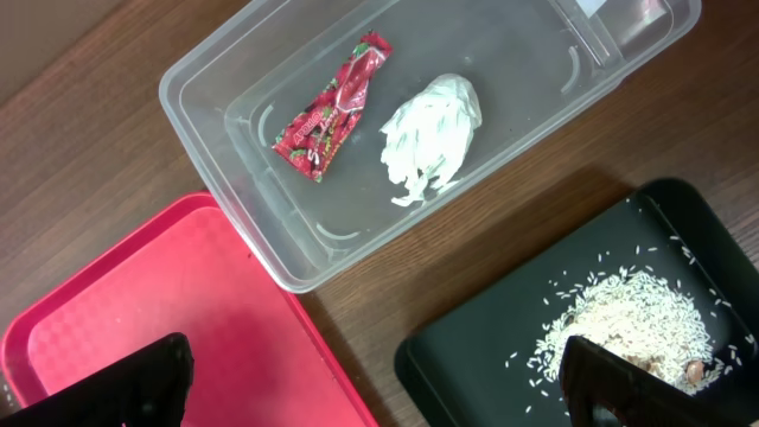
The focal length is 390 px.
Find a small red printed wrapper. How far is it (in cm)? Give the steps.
Position in the image: (310, 141)
Opposite edges: (293, 165), (391, 48)
Span in the image = √((391 - 293)² + (165 - 48)²) = 153 px
True span ≈ 13.5 cm
Depth = focal length × true span / span in the image = 390 × 13.5 / 153 = 34.4 cm
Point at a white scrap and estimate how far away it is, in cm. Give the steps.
Position in the image: (433, 123)
Opposite edges: (389, 174), (478, 103)
Span in the image = √((478 - 389)² + (174 - 103)²) = 114 px
True span ≈ 9.4 cm
Depth = focal length × true span / span in the image = 390 × 9.4 / 114 = 32.2 cm
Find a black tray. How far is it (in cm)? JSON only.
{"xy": [467, 392], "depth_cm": 34.0}
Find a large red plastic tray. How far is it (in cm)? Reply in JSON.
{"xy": [180, 280], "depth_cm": 37.4}
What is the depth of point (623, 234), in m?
0.325
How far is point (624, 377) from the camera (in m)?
0.072
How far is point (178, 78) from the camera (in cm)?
26.8
